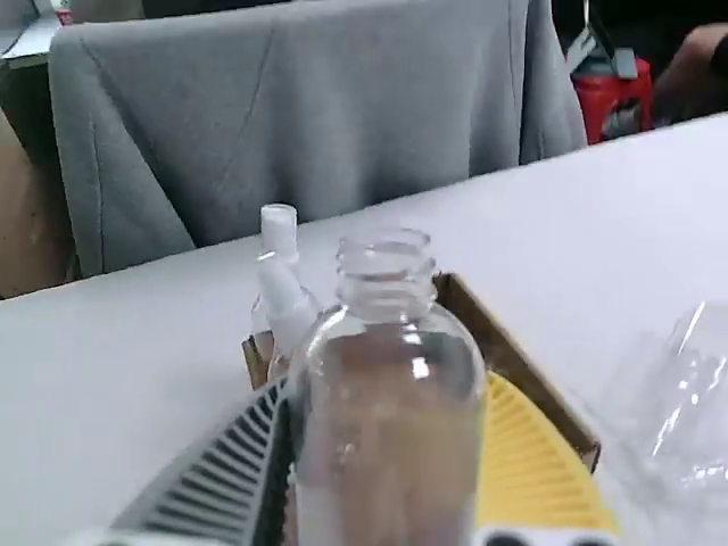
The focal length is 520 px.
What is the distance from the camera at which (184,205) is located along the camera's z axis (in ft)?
1.50

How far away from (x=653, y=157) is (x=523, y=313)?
23.1 cm

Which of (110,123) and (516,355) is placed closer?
(516,355)

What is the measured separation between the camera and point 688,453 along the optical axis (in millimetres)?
278

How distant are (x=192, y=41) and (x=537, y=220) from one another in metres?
0.30

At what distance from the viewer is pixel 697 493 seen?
0.26 metres

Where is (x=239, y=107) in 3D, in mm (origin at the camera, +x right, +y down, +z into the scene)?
(-91, -130, 419)

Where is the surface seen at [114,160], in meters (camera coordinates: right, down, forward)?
(-0.190, -0.086, 0.415)

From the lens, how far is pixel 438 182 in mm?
493

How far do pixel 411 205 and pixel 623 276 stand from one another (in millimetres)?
171

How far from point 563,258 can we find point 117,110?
35.5 centimetres

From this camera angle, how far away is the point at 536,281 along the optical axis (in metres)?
0.37

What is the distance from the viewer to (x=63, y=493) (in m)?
0.28

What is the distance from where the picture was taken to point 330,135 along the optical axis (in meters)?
0.44

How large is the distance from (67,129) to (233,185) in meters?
0.13

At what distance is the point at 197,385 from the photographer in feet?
1.09

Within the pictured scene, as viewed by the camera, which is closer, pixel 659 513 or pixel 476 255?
pixel 659 513

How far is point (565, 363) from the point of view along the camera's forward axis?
12.51 inches

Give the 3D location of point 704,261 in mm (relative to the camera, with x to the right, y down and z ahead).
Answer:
(253, -5, 372)

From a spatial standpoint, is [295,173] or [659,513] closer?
[659,513]

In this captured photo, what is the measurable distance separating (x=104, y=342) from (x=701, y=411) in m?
0.38
